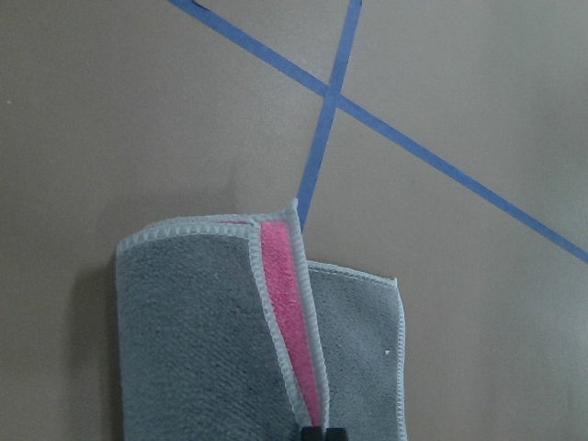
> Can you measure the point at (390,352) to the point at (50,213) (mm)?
198 millimeters
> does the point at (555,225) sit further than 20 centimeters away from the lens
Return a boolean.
True
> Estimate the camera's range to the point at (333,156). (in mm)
271 millimeters
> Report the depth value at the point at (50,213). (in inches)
7.3 inches
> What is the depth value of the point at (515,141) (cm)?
37.8 centimeters
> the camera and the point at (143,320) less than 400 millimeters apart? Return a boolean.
True
